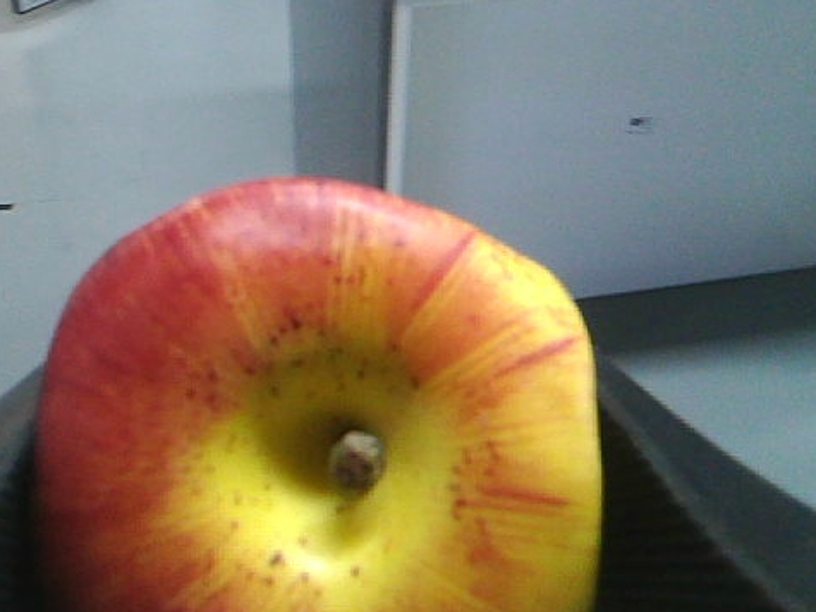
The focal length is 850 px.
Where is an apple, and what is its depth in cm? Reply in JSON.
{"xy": [320, 406], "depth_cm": 9.4}
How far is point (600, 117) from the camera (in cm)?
155.9
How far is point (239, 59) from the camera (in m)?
2.69
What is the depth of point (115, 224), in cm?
204.6
